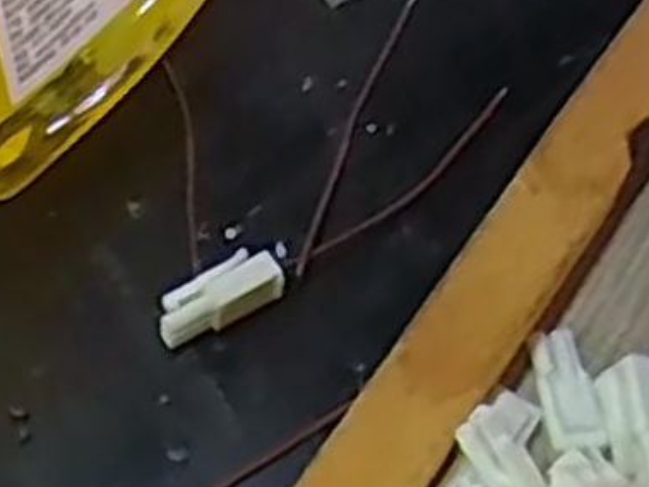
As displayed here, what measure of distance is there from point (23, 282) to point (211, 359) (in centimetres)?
4.2

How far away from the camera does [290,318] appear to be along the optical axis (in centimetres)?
26.4

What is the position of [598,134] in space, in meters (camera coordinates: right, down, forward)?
(0.055, -0.022, 0.267)

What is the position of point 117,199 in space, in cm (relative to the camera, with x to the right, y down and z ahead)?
(-4.4, -0.9, 27.5)

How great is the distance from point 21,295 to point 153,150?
44mm

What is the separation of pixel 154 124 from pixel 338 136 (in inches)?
1.59

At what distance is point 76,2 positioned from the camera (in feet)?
0.792

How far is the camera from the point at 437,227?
275mm

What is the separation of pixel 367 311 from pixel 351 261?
0.043 feet

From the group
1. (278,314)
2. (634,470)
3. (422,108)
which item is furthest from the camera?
(422,108)

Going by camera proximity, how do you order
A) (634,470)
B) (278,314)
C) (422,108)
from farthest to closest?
(422,108) → (278,314) → (634,470)

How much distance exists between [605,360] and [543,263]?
0.028 m

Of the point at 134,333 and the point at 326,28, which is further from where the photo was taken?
the point at 326,28

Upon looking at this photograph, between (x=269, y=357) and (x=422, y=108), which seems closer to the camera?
(x=269, y=357)

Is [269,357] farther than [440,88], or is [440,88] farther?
[440,88]

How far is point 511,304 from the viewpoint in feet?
0.799

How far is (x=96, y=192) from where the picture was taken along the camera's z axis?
27.6cm

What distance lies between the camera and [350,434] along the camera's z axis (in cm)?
22.8

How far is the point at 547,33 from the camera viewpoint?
1.026 ft

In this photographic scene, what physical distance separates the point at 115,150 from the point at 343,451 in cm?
9.3

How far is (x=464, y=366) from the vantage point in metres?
0.237

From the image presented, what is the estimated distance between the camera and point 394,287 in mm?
268

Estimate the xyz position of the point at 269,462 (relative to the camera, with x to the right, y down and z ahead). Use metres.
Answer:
(-0.010, 0.041, 0.248)
